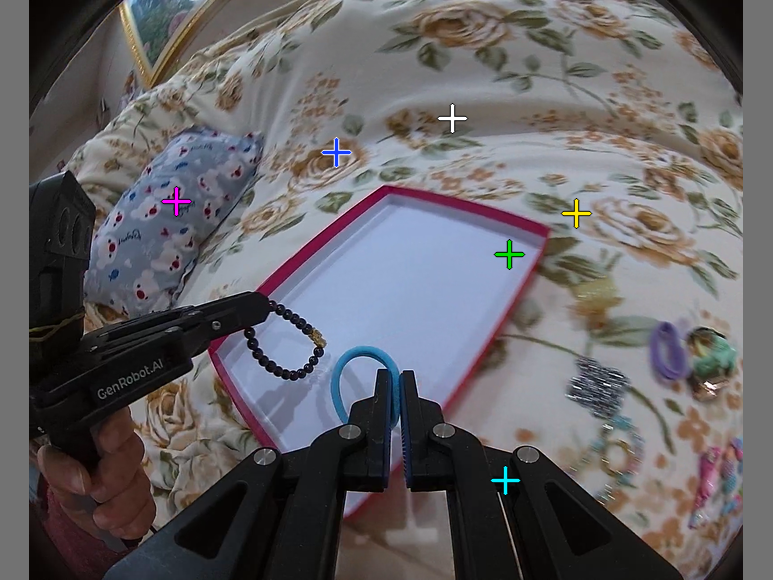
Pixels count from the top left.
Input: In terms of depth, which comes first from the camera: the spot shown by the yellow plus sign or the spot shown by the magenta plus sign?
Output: spot shown by the yellow plus sign
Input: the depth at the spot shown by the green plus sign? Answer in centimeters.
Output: 24.5
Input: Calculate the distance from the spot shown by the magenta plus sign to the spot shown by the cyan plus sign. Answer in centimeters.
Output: 68.0
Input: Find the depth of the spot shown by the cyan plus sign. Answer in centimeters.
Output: 6.1
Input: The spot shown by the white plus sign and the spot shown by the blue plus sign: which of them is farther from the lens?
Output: spot shown by the blue plus sign
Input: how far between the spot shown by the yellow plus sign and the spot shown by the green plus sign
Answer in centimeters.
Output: 10.9
